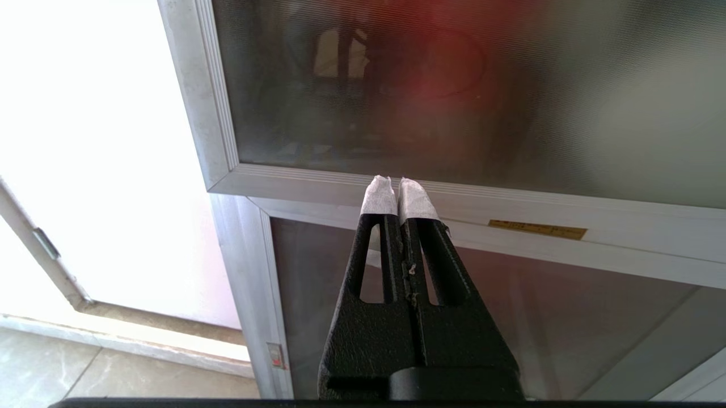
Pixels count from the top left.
Question: The spot at pixel (463,232) is less than 20 centimetres from camera, true? True or false?
Answer: False.

Question: Report the point-to-point distance between the spot at pixel (461,72) and the spot at pixel (463,232). Round it. Tell me briefly.
Answer: Estimated: 19 centimetres.

Question: Work out which of the spot at pixel (289,217) and the spot at pixel (494,130) is closer to the camera. Answer in a sentence.
Answer: It's the spot at pixel (494,130).

Question: Estimate depth: the spot at pixel (671,143). Round it. Answer in a sentence.
Answer: I'd estimate 29 centimetres.

Question: I'm wondering how far the spot at pixel (289,217) is from the spot at pixel (494,130). Round it. Tell me briefly.
Answer: Just about 25 centimetres.

Question: How far would I have to move to get from the spot at pixel (671,143) to the spot at pixel (361,33) in a straight line? Round it. Answer in a sentence.
Answer: I'd say 27 centimetres.

Question: Compute the depth of the spot at pixel (461,72) in camera coordinates. Round it. Answer in a sentence.
Answer: It's 27 centimetres away.

Question: The spot at pixel (590,51) is how far from the camera? Round it. Tell me briefly.
Answer: Somewhere near 27 centimetres.

